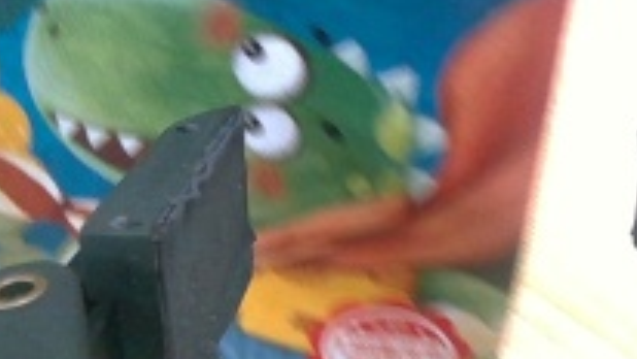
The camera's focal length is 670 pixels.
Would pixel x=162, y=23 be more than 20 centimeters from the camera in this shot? no
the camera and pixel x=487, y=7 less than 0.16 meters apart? yes
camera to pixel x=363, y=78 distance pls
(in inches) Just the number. 4.6
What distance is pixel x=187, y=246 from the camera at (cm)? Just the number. 7.6
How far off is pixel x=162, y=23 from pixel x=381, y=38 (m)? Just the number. 0.039
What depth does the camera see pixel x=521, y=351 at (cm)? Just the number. 19.4
